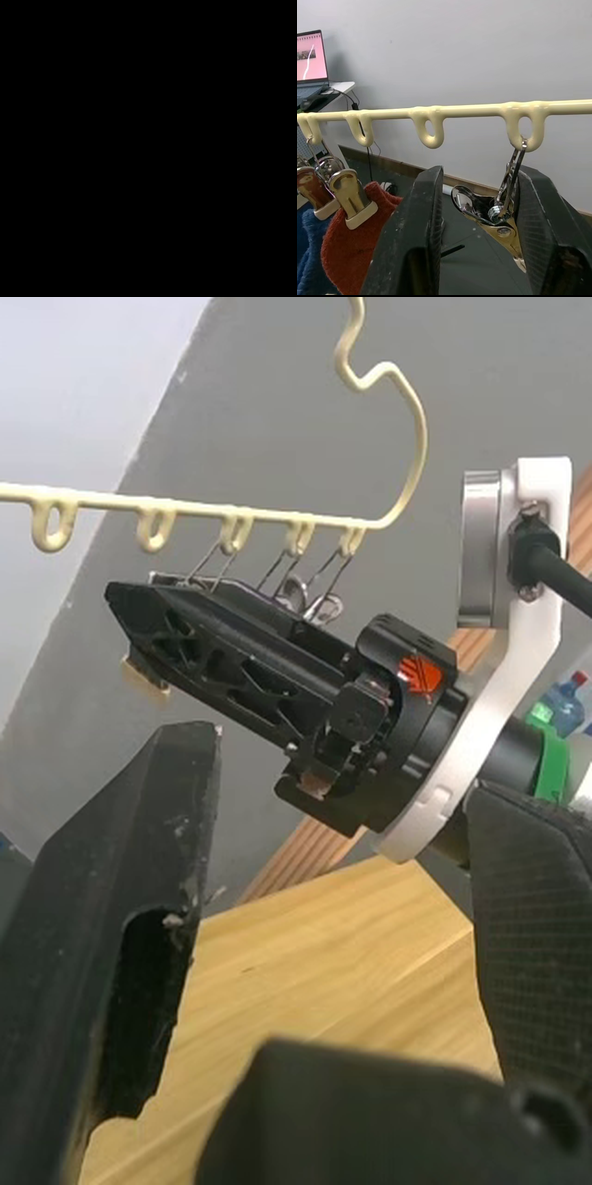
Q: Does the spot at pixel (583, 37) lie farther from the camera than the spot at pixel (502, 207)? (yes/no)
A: yes
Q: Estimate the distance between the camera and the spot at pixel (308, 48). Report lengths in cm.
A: approximately 107.3 cm
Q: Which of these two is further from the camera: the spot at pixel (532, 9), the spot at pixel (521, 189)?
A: the spot at pixel (532, 9)
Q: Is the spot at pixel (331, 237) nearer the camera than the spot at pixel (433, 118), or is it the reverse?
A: the spot at pixel (433, 118)
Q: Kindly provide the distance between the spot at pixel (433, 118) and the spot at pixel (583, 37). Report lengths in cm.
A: approximately 72.2 cm
